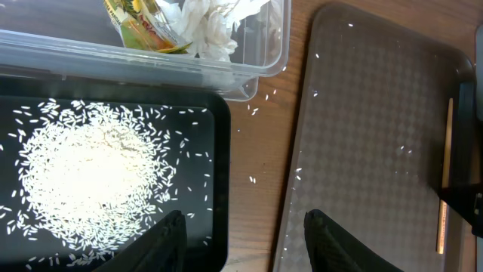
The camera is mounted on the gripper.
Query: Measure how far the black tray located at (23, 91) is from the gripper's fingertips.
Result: 263 mm
